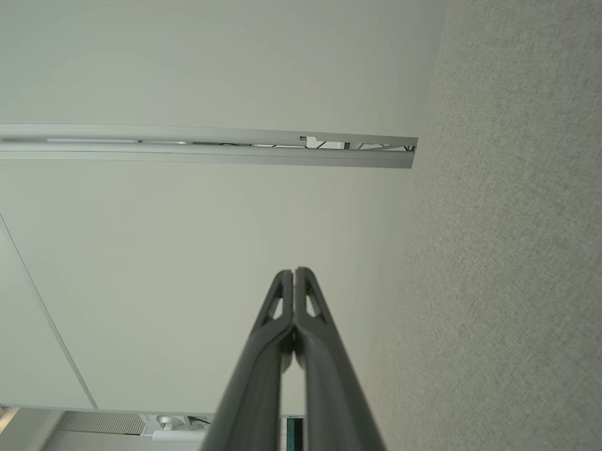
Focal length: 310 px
[request] what depth is the point at (310, 96) at
[reply] 59.9 centimeters.
[request] Could you check which is nearer to the camera, the point at (91, 68) or the point at (196, 245)?
[reply] The point at (91, 68).
[request] How far away does the point at (473, 346) sit from the point where this was shot?
[reply] 22.6 centimeters.
[request] Checking: how far is the point at (239, 112) from my camera right now?
[reply] 61.4 centimeters.
[request] Quick one: the point at (579, 132) nearer the lens than the point at (279, 235)? Write 1 for yes and 0 for no.
[reply] 1
[request] Tell me the distance between the point at (279, 235) and the point at (196, 245).
[reply] 20.7 centimeters.
